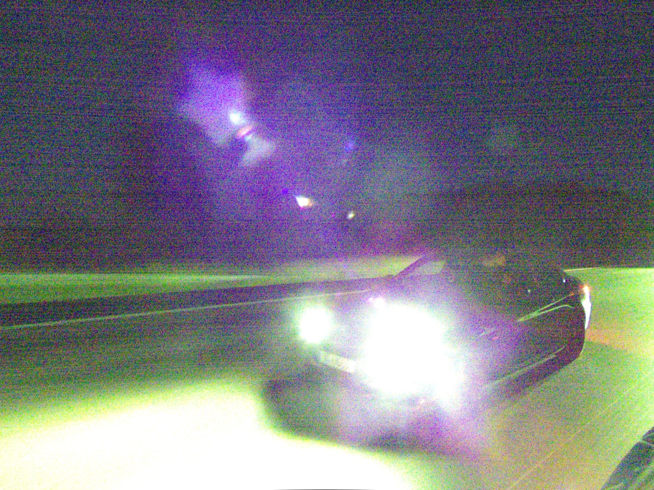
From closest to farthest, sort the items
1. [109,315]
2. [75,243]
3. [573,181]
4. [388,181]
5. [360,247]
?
[109,315] → [75,243] → [360,247] → [388,181] → [573,181]

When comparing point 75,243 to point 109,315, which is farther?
point 75,243

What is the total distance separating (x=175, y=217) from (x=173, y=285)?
1549 centimetres

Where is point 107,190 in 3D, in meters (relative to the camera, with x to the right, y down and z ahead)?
(-13.68, -3.28, 25.21)

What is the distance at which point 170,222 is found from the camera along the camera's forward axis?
25610 millimetres

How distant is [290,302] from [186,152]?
20.9 meters

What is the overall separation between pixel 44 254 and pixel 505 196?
3042 inches

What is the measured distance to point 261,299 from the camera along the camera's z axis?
408 inches

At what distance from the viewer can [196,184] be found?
91.4 ft

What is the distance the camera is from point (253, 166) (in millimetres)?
37498

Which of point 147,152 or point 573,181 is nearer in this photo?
point 147,152

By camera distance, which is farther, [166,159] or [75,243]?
[166,159]

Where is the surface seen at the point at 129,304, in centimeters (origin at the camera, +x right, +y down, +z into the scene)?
(-469, 136, 961)

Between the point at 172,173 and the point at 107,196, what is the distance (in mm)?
4152

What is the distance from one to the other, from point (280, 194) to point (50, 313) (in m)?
30.5

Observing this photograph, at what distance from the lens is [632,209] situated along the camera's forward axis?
72.3 metres

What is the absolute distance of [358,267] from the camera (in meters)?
18.1

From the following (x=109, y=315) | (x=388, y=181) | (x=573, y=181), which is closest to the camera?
(x=109, y=315)

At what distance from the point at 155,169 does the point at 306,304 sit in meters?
21.0

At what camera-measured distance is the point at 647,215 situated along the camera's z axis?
77504 mm

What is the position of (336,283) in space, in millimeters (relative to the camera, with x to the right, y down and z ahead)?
(329, 1338, 14597)

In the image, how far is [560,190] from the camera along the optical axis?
77.2 m

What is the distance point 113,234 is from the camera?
2622 centimetres
